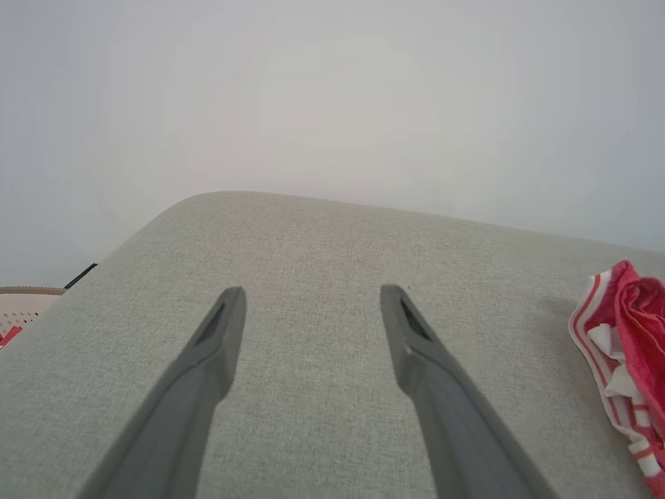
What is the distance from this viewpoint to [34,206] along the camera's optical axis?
0.68m

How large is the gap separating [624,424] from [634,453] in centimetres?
2.4

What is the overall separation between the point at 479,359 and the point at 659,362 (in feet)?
0.34

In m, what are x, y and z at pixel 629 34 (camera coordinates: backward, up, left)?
(-0.477, 0.312, -0.431)

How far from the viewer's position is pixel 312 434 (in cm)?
20.8

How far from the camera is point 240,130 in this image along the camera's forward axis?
59.0 centimetres

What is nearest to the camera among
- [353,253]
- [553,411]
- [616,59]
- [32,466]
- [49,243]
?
[32,466]

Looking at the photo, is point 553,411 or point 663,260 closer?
point 553,411

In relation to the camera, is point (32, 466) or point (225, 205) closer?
point (32, 466)

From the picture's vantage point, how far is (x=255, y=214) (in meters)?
0.42

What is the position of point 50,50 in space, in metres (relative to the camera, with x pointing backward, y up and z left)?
(-0.521, 0.334, 0.474)

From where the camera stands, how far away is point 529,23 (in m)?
0.48

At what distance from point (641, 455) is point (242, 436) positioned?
233 mm

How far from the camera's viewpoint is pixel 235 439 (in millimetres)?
203

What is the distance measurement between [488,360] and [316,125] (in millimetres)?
457

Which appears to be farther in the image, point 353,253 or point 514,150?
point 514,150

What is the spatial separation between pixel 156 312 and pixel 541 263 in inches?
14.66

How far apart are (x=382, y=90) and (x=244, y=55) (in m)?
0.23

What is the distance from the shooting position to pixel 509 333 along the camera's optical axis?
279 millimetres

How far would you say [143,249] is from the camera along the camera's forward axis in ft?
1.15

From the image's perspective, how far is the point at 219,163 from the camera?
0.62m

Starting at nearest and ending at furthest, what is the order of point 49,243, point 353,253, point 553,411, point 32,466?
1. point 32,466
2. point 553,411
3. point 353,253
4. point 49,243

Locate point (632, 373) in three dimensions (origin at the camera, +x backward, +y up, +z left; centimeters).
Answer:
(-20.4, -7.4, -17.8)
